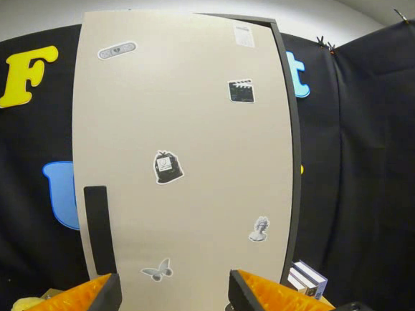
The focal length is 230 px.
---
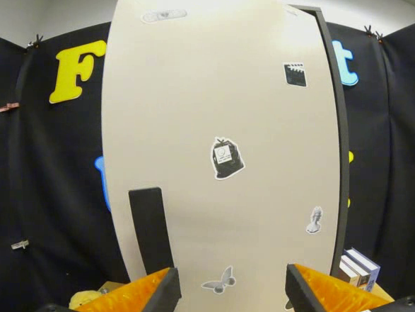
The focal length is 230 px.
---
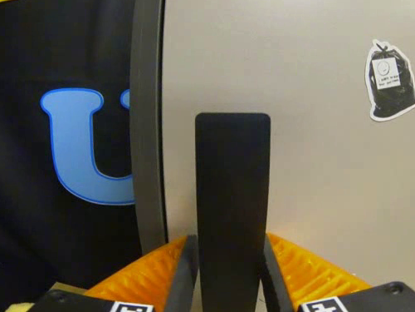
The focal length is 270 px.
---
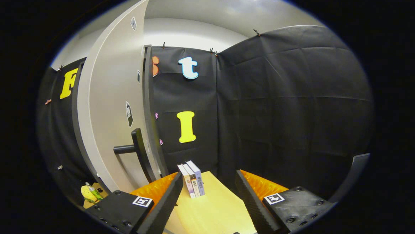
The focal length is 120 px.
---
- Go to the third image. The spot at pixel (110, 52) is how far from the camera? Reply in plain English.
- Roughly 54.3 cm from the viewpoint.
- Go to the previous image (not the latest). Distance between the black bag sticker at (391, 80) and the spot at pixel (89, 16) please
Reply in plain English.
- The distance is about 63.8 cm.
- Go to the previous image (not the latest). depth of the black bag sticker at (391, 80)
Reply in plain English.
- That's 12.7 cm.
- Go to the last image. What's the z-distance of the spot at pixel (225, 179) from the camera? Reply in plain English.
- 110.3 cm, roughly.
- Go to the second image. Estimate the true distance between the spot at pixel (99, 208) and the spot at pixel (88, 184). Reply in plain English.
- The distance is about 11.4 cm.
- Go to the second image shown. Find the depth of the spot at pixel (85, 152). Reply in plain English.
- Depth: 81.8 cm.
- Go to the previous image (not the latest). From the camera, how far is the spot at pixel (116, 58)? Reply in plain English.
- That's 54.8 cm.
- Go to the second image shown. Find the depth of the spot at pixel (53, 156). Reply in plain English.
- Close to 80.9 cm.
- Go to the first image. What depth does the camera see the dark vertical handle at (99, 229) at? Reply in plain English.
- That's 26.7 cm.
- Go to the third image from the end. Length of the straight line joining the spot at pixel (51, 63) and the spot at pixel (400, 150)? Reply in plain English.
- Around 171.0 cm.
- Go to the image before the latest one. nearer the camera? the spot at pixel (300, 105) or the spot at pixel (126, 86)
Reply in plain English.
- The spot at pixel (300, 105) is in front.
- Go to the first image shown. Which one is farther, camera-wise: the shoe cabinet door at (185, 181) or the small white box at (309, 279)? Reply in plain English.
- The small white box is farther.
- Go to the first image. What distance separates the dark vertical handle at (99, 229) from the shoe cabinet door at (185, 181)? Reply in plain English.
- My estimate is 13.8 cm.
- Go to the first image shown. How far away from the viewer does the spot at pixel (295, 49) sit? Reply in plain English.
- Somewhere near 102.8 cm.
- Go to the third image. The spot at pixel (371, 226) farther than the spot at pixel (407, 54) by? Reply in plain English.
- About 2.8 cm.
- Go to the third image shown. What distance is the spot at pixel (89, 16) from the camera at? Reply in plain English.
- About 51.8 cm.
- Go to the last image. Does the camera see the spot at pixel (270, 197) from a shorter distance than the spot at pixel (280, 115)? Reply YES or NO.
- YES
